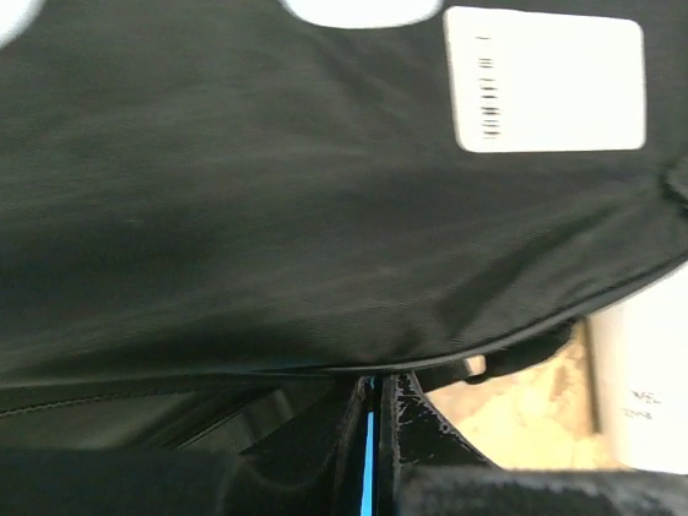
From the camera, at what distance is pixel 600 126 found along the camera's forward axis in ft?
0.486

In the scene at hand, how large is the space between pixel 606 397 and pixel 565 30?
0.206m

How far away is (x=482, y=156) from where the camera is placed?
14.6 cm

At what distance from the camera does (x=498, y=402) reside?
0.261m

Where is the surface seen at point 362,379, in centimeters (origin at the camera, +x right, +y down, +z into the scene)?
(0.4, 2.8, 12.2)

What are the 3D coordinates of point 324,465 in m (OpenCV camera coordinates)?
(-0.003, 0.029, 0.074)

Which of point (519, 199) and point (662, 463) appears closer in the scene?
point (519, 199)

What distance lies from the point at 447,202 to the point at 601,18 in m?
0.075

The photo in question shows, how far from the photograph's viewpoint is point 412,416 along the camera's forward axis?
0.316 feet

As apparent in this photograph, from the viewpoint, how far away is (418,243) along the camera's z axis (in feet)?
0.476

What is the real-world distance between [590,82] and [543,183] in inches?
1.34

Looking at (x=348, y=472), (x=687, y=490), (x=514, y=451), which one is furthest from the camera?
(x=514, y=451)

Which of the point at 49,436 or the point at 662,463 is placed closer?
the point at 49,436

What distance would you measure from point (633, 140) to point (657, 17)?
0.132ft

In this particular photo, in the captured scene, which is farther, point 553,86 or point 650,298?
point 650,298

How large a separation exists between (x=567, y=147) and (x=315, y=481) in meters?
0.123

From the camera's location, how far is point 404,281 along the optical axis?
0.144m

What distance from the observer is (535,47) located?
5.86 inches

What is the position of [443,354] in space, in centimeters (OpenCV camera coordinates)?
(2.7, 2.6, 14.0)

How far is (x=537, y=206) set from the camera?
0.147 metres

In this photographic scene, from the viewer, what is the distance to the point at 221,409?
0.601 feet

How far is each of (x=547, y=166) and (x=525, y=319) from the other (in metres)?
0.045

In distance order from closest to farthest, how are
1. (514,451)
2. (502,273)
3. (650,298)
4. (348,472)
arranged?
(348,472)
(502,273)
(650,298)
(514,451)
